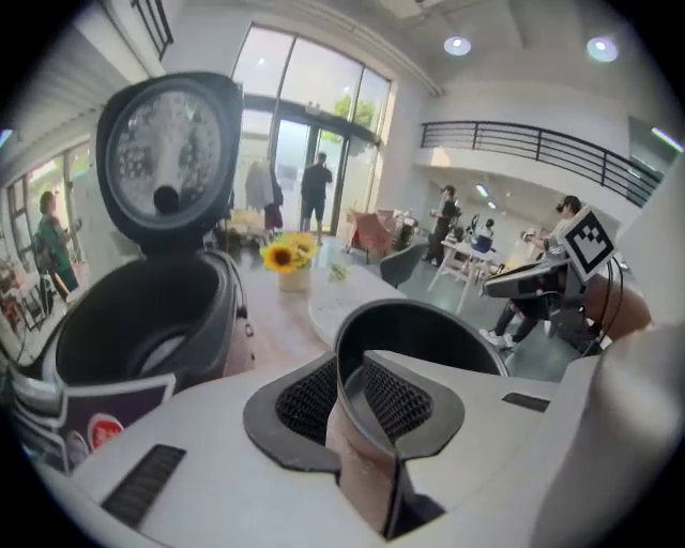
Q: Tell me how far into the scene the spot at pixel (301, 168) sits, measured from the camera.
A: 9.4 feet.
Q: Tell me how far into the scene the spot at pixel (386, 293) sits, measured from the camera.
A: 1.8 feet.
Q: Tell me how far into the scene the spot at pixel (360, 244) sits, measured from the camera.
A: 9.3 feet.
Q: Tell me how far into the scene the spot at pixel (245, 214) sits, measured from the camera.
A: 8.5 feet.
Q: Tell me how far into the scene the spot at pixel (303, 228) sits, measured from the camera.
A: 11.3 feet.
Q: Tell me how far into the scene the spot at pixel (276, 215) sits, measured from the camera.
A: 8.6 feet.
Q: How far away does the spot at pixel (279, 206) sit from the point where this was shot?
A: 8.6 feet.
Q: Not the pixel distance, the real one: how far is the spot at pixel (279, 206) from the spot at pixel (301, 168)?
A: 3.3 feet.
